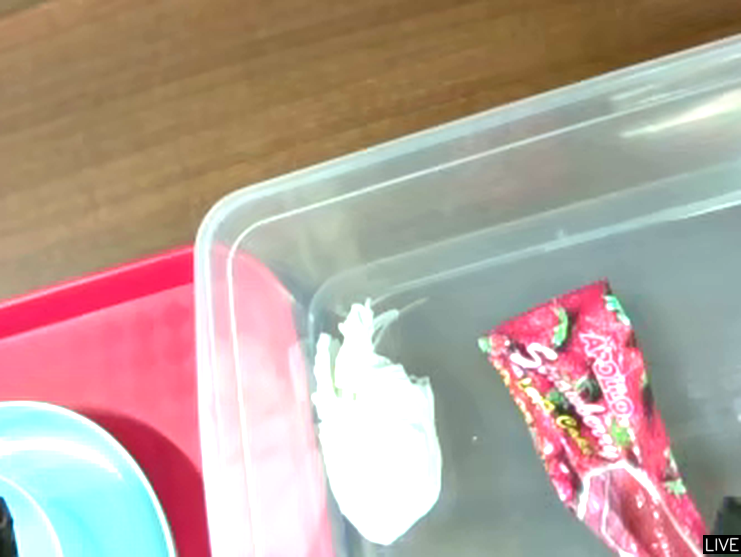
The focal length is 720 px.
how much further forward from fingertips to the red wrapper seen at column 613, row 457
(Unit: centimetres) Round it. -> 14 cm
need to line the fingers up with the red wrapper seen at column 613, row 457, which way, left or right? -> right
